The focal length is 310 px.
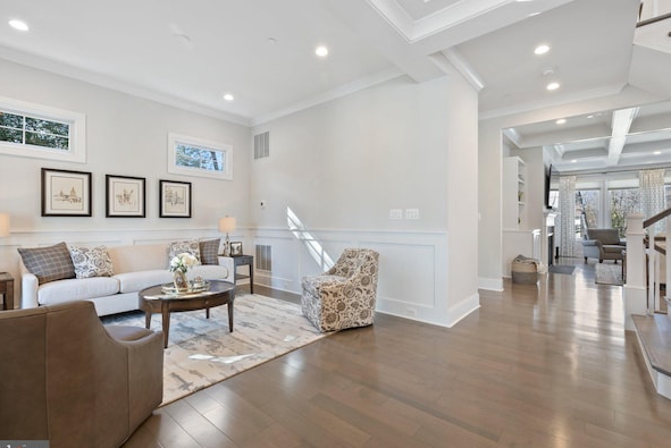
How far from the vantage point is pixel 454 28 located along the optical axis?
108 inches

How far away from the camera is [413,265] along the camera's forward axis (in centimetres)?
386

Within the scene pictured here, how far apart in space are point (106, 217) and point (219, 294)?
2583mm

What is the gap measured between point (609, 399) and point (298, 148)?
467cm

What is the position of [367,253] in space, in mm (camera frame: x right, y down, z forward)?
(385, 357, 3735)

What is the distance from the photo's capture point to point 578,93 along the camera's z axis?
454cm

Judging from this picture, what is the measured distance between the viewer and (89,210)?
4.21 m

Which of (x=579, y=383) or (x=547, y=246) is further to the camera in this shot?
(x=547, y=246)

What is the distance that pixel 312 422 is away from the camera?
1867mm

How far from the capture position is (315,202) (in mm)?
4936

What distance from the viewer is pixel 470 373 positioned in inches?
96.7

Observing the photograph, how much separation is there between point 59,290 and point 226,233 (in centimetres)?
246

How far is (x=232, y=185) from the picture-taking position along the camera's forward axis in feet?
19.2

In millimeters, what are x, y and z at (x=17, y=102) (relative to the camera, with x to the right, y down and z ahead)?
(-3804, -1454, 3675)

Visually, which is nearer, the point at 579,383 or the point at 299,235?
the point at 579,383

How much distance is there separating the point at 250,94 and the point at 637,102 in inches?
215

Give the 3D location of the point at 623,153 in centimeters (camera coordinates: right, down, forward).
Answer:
(776, -189, 835)

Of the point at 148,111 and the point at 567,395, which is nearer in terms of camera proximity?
the point at 567,395

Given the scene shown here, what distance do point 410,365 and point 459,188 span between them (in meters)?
2.25

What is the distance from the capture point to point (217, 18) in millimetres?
3008

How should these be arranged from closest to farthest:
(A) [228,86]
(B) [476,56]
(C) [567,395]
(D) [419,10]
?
1. (C) [567,395]
2. (D) [419,10]
3. (B) [476,56]
4. (A) [228,86]

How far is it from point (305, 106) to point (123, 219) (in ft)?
10.7

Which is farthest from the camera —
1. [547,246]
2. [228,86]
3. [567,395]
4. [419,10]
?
[547,246]
